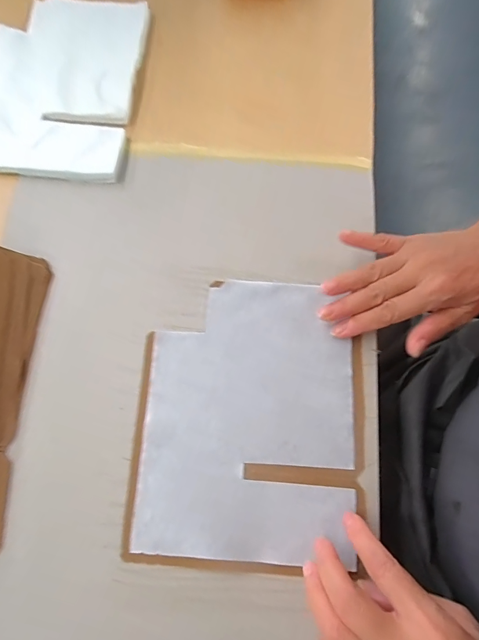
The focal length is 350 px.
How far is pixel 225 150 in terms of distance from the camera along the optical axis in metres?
0.398

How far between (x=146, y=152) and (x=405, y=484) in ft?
1.408

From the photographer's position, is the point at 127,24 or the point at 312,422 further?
the point at 127,24

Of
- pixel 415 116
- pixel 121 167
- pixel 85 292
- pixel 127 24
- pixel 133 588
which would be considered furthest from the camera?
pixel 415 116

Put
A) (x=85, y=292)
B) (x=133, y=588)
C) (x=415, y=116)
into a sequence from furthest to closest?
1. (x=415, y=116)
2. (x=85, y=292)
3. (x=133, y=588)

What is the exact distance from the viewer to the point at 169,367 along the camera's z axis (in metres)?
0.308

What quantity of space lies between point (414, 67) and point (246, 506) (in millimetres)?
1622

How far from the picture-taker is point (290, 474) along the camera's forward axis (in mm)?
276

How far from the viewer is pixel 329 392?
0.994 feet

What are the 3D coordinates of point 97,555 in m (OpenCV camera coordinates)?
(-0.112, 0.187, 0.250)

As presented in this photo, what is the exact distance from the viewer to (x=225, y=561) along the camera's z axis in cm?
24.9

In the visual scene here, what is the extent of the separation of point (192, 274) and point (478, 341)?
0.947 feet

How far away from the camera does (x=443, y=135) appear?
54.88 inches

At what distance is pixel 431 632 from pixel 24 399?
334 millimetres

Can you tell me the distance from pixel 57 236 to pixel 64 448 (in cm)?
20.6

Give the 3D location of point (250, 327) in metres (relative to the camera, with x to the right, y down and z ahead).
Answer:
(0.009, 0.011, 0.324)

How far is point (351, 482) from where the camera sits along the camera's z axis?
27.4cm

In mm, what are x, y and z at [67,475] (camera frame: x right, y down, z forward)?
(-144, 132, 275)

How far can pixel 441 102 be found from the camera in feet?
4.677

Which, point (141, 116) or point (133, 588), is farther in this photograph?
point (141, 116)

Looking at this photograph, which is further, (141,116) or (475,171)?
(475,171)

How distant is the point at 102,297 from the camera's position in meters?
0.332

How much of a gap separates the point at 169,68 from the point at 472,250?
14.94 inches
